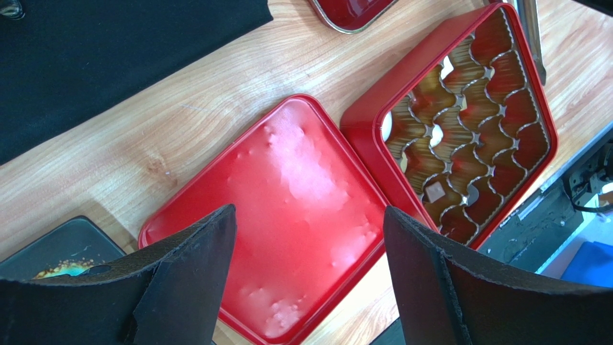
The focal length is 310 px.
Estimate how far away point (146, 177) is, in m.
0.232
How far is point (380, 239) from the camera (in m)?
0.332
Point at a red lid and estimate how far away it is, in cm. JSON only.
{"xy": [294, 180], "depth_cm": 28.0}
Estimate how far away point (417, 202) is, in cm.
26.9
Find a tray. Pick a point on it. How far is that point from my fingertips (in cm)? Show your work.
Where the fingertips would meet: pixel (309, 215), depth ≈ 14.9 cm
Tray: pixel (465, 154), depth ≈ 31.1 cm
Ahead = object depth − fingertip depth = 31.1 − 14.9 = 16.2 cm
Right of the fingertips ≈ 15.6 cm
Down from the fingertips ≈ -4.0 cm
Straight-line distance = √(ahead² + right² + down²) = √(16.2² + 15.6² + (-4.0)²) = 22.8 cm
